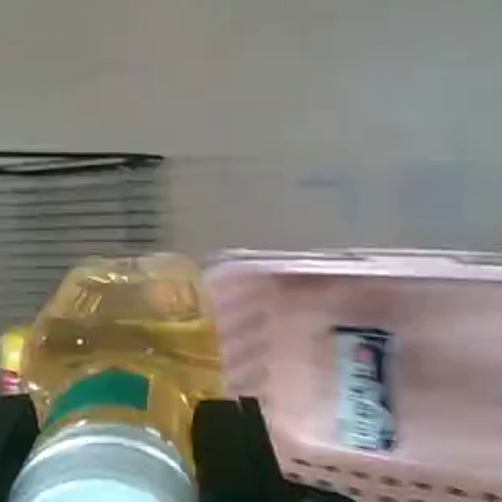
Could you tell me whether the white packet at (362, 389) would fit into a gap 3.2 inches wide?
Yes

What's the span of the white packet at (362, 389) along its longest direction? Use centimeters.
8.9 centimeters

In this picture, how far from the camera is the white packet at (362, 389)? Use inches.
18.5 inches

